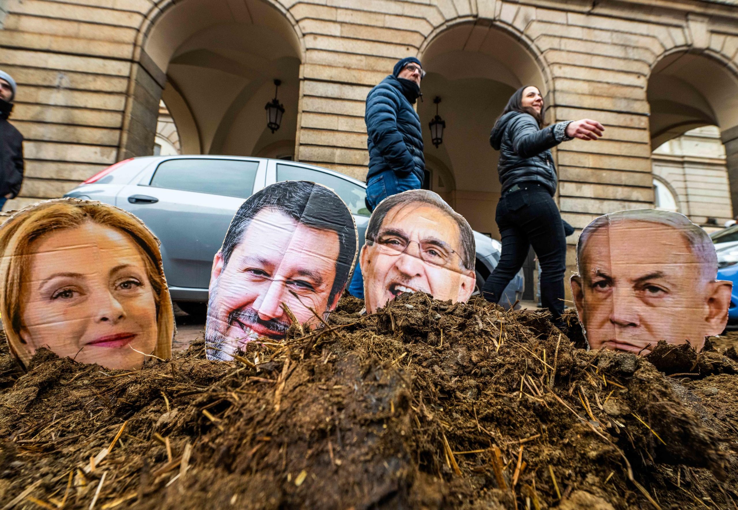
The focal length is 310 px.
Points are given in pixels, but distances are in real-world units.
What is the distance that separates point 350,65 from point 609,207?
5171mm

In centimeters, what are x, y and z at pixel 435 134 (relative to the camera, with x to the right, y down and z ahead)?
(171, -312, 805)

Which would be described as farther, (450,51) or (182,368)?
(450,51)

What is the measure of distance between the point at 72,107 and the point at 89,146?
67 cm

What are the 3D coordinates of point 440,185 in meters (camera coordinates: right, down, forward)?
(2.54, -2.47, 11.07)

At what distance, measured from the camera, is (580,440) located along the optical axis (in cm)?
85

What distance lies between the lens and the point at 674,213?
1.76 m

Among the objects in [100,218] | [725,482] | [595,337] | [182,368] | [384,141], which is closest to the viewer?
[725,482]

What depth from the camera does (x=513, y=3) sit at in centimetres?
572

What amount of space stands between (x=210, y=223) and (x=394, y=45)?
4554 millimetres

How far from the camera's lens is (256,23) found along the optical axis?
19.8ft

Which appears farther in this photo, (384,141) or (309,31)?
(309,31)

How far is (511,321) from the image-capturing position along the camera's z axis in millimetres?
1393

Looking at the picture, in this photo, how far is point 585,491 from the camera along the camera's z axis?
75 cm

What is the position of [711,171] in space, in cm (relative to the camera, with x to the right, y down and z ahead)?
(1612, -395, 1463)

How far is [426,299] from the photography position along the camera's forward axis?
1.50 meters

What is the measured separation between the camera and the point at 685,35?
609 centimetres

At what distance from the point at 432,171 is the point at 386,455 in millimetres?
10997

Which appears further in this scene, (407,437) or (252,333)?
(252,333)

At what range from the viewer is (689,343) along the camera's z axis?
1574mm

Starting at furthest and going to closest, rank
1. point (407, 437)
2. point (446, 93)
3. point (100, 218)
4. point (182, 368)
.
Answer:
point (446, 93) > point (100, 218) > point (182, 368) > point (407, 437)

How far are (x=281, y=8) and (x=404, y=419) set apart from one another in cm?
658

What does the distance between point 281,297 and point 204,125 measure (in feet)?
32.9
